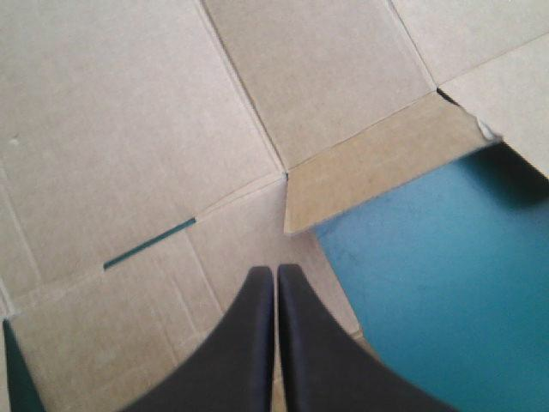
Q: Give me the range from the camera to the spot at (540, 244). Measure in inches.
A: Around 10.2 in.
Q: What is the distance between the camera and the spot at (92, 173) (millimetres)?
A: It's about 259 mm away.
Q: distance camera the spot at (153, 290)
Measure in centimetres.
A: Somewhere near 25.2 cm.
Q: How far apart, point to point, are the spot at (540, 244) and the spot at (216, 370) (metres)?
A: approx 0.255 m
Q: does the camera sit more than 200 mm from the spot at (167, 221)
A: yes
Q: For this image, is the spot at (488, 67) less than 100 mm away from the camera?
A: no
